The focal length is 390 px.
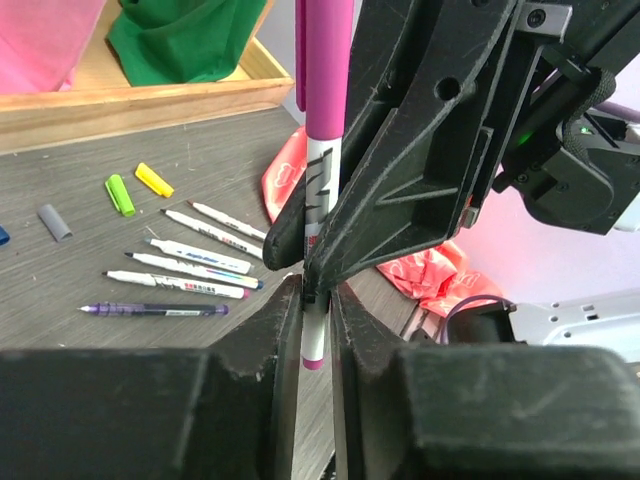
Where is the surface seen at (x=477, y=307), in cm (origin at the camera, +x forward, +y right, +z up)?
(40.7, 16.4, -6.9)

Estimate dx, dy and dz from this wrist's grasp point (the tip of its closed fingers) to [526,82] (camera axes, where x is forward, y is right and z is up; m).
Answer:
(0.001, 0.082, 0.078)

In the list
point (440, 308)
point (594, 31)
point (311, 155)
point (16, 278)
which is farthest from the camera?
point (440, 308)

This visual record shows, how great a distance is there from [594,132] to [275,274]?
1.033ft

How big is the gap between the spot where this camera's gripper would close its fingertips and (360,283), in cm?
38.6

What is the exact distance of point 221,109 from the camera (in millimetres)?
528

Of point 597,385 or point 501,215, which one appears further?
point 501,215

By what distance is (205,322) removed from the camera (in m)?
0.35

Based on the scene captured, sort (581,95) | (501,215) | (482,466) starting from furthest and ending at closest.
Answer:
1. (501,215)
2. (581,95)
3. (482,466)

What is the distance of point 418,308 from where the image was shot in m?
0.58

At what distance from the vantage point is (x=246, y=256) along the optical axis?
1.398 feet

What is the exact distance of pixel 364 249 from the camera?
0.459ft

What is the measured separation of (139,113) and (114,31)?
16.0 centimetres

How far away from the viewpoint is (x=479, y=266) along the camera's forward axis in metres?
0.67

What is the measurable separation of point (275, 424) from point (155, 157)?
42.3 centimetres

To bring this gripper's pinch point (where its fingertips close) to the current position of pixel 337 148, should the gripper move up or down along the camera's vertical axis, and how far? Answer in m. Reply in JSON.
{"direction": "up", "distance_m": 0.044}

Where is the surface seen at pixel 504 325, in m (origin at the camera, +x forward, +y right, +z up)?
(0.377, 0.178, -0.081)

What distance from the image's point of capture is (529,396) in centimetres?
3.2

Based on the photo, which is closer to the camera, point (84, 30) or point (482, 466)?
point (482, 466)

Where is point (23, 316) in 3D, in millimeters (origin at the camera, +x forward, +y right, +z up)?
(266, -204, -52)

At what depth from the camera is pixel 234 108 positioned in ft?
1.81

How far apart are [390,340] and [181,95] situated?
430mm

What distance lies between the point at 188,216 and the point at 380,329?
352 millimetres

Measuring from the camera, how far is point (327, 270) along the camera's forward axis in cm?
12.2

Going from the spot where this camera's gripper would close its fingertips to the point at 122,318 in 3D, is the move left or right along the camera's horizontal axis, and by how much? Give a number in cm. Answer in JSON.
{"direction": "left", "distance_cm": 15.4}

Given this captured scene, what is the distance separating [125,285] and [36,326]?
69 mm

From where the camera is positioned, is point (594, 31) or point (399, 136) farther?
point (594, 31)
